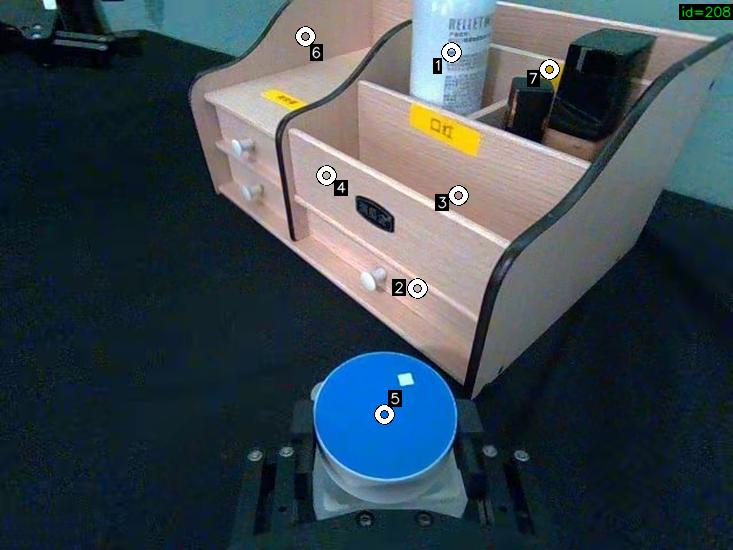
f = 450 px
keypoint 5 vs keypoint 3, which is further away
keypoint 3
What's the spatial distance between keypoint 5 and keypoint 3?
6.4 in
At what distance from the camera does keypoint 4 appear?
10.3 in
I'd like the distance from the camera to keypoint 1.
9.5 in
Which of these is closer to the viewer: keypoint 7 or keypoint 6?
keypoint 7
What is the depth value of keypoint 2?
9.9 in
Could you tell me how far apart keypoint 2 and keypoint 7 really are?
5.6 in
